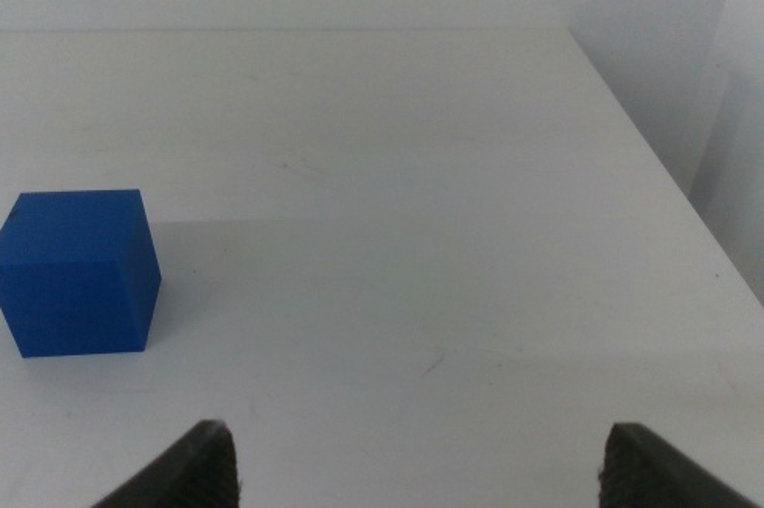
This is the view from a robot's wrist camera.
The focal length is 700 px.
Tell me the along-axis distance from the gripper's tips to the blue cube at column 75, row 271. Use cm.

15.8 cm more.

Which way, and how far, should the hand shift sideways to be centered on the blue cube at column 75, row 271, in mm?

Around 128 mm to the left.

